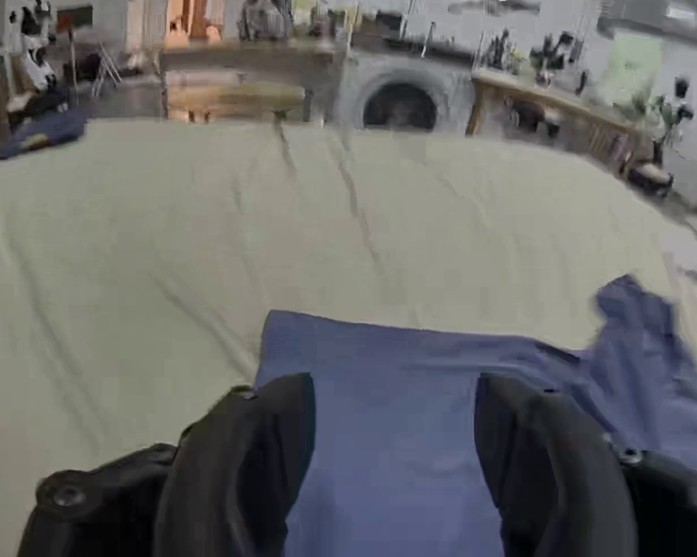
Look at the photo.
### please estimate depth for pixel (296, 128)
I need it in mm. Roughly is fine.
719

### Pixel (266, 44) vs pixel (387, 314), which is nearer the lens?
pixel (387, 314)

### For this image, is the camera closer to pixel (242, 177) or not, when compared with pixel (433, 335)? Return a boolean.
False

### Along the viewing direction, how far away is pixel (196, 192)? I need it in mm. Roughly is fine.
455

